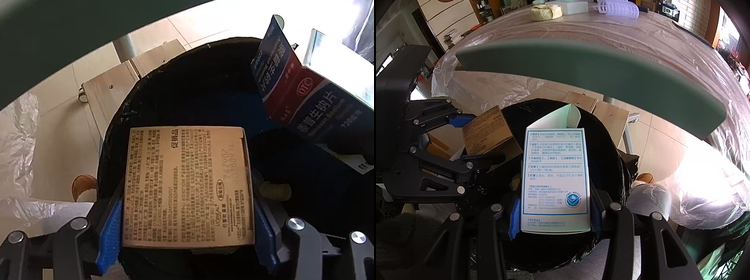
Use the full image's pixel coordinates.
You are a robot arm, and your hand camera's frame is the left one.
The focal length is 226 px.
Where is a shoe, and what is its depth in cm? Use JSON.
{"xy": [83, 185], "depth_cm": 64.3}
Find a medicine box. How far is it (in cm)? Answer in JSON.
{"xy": [315, 93], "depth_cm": 9.2}
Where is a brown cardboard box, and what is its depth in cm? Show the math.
Pixel: (188, 185)
Edge pixels: (124, 188), (252, 188)
Size in pixels = 252 − 124 = 128 px
True size ≈ 5.4 cm
Depth = focal length × true size / size in pixels = 226 × 5.4 / 128 = 9.5 cm
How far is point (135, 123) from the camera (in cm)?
16.3
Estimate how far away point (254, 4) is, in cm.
118.3
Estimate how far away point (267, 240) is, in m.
0.070
